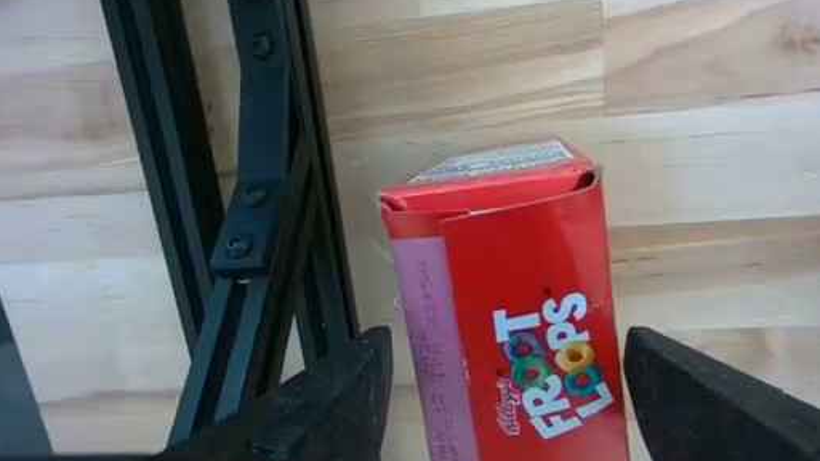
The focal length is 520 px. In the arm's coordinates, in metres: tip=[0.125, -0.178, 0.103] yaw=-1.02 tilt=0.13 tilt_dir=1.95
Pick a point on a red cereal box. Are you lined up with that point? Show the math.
Red cereal box: pixel (516, 349)
Going straight down, the gripper lands at: (510, 348)
Gap right in the picture ≈ 0.001 m
Gap up in the picture ≈ 0.005 m
Picture right, in the arm's axes = (cos(yaw), sin(yaw)) = (cos(-1.02), sin(-1.02)) = (0.523, -0.852)
Picture up, in the arm's axes = (-sin(yaw), cos(yaw)) = (0.852, 0.523)
Move = gap right × picture right + gap up × picture up = 0.001 × (0.523, -0.852) + 0.005 × (0.852, 0.523) = (0.005, 0.002) m
Goal = tip + move = (0.125, -0.178) + (0.005, 0.002) = (0.130, -0.176) m
Distance to move = √(0.005² + 0.002²) = 0.005 m
Lined up (within 0.02 m)? 0.005 < 0.02, so yes
